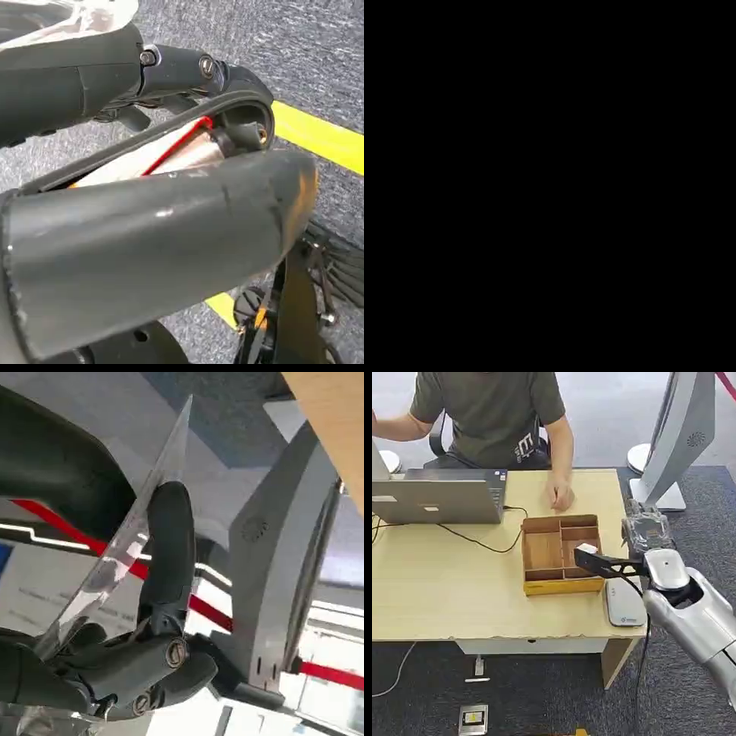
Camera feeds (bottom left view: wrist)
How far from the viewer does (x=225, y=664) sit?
46.18 inches

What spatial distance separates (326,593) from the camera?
335.7cm

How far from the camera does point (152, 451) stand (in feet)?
7.109

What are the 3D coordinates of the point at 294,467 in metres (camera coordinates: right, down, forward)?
(0.369, -0.289, 1.348)

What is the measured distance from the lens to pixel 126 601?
350.3cm

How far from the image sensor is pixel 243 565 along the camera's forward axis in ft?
4.195

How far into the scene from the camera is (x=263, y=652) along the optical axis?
1.206 m

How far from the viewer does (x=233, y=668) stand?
115.5 centimetres

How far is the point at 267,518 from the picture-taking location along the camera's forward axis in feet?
4.291

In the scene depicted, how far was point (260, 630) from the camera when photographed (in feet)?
3.889
